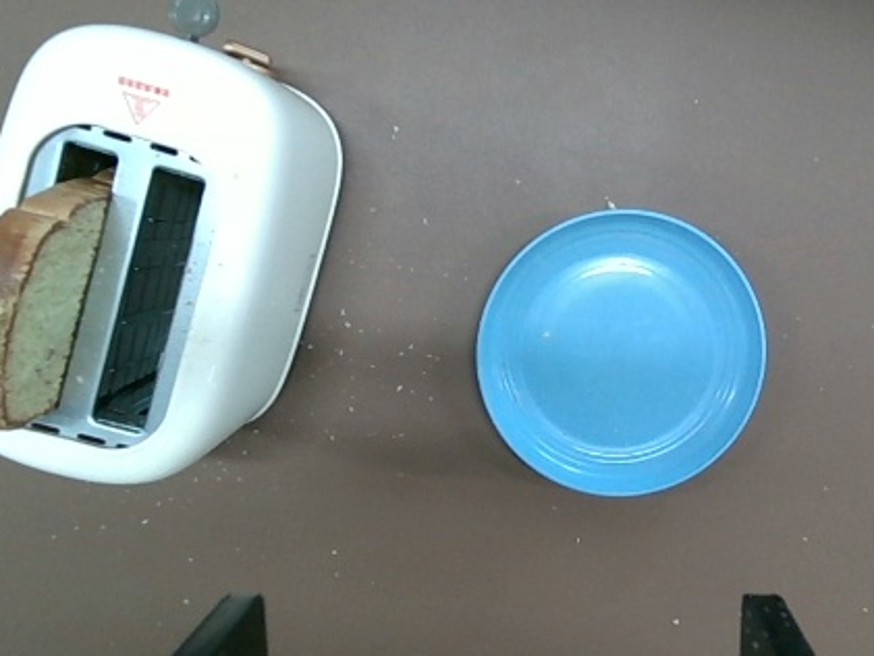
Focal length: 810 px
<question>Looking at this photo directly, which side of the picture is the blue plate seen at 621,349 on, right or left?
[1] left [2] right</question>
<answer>2</answer>
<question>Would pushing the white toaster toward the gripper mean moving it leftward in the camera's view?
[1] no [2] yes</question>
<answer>1</answer>
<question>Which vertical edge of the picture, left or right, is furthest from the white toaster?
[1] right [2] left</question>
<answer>1</answer>
